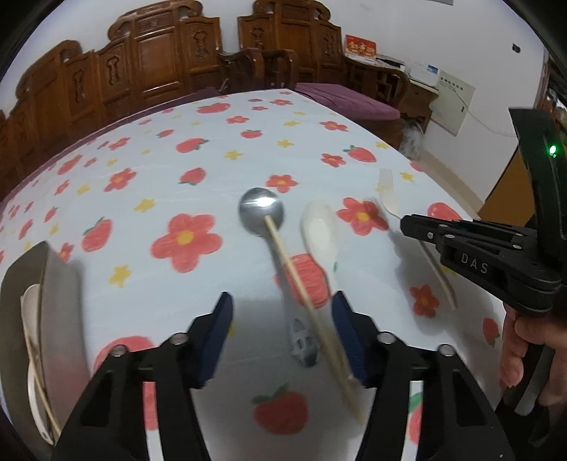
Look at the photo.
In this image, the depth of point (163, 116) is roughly 40.0 centimeters.
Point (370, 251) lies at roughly 19.3 centimeters from the camera.
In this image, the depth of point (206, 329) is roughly 8.1 centimeters.
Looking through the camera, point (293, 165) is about 27.2 centimeters away.
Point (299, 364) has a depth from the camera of 13.2 centimeters.
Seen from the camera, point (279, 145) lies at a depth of 30.4 centimeters.
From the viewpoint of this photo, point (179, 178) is 24.8 centimeters away.
